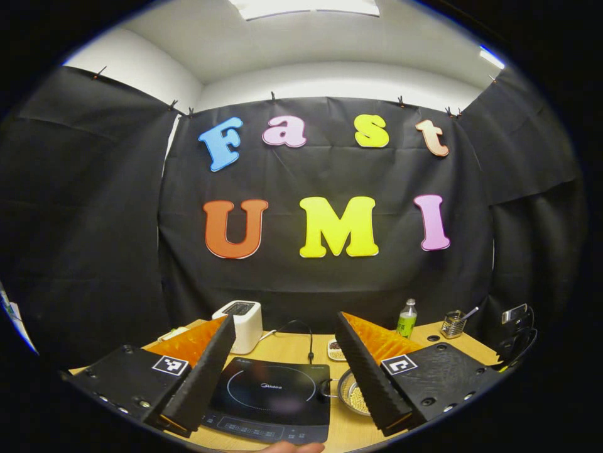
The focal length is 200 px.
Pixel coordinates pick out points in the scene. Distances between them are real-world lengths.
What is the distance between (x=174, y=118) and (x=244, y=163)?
0.644 m

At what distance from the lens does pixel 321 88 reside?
1287mm

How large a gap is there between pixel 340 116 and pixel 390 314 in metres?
1.122

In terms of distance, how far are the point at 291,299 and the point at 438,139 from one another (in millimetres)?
1257

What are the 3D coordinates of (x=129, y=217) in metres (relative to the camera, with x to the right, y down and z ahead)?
(-0.754, -0.051, 0.642)

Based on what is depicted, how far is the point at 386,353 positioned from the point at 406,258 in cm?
80.9

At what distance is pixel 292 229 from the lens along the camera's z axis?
855mm

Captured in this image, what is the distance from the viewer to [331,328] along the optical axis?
29.53 inches

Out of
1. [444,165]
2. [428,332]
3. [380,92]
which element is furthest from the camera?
[380,92]

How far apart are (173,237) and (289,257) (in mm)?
596

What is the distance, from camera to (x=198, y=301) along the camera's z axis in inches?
32.48

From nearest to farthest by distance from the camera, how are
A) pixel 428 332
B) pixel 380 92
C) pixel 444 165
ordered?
pixel 428 332 → pixel 444 165 → pixel 380 92

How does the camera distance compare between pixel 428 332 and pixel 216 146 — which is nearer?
pixel 428 332

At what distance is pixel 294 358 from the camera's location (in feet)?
1.564

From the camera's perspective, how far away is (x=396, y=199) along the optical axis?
83.4 cm

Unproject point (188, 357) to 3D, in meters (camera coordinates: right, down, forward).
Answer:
(-0.056, 0.076, 0.069)

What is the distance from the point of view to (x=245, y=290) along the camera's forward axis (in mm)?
823

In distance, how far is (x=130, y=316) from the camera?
0.547m

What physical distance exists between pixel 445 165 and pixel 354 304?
912 mm

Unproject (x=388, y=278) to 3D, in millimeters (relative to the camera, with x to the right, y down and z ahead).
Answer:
(371, 245, 769)

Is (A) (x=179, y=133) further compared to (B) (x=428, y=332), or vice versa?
(A) (x=179, y=133)

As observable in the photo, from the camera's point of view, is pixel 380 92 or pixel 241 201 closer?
pixel 241 201

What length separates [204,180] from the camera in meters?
0.895
